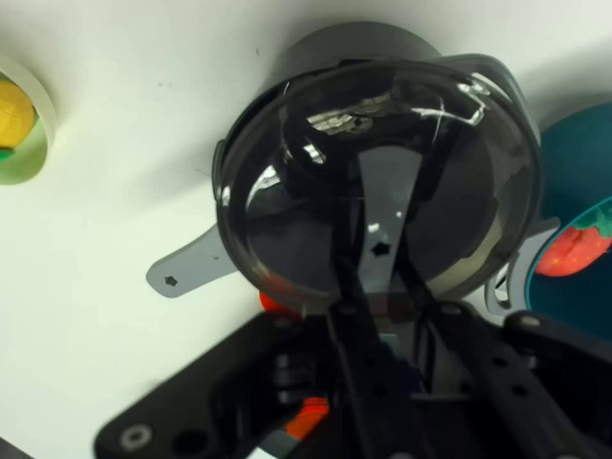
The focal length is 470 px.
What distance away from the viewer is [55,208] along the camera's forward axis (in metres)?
0.331

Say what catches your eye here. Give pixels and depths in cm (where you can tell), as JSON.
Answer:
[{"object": "toy strawberry", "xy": [577, 250], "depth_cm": 24.6}, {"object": "black pot", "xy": [357, 43]}, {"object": "blue pot", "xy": [587, 143], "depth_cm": 22.7}, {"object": "small bowl", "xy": [42, 130], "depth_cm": 25.8}]

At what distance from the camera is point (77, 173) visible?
0.310 metres

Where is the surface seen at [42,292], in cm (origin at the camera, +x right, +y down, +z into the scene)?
(-22.8, 5.5, 39.3)

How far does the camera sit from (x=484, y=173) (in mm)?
169

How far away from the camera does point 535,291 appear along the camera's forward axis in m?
0.269

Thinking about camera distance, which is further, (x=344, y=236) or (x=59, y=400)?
(x=59, y=400)

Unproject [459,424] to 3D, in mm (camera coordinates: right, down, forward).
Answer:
(29, 37, 91)

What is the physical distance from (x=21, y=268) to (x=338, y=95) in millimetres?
341

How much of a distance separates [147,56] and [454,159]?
7.15 inches

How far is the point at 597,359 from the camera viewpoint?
10.8 cm

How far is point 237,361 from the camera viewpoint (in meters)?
0.104

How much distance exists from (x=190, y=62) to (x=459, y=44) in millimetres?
142

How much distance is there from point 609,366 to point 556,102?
0.187 m

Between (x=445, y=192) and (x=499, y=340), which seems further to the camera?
(x=445, y=192)

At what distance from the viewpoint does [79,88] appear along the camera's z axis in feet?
0.893

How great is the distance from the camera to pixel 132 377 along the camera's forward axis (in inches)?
18.02

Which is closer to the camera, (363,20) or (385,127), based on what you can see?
(385,127)
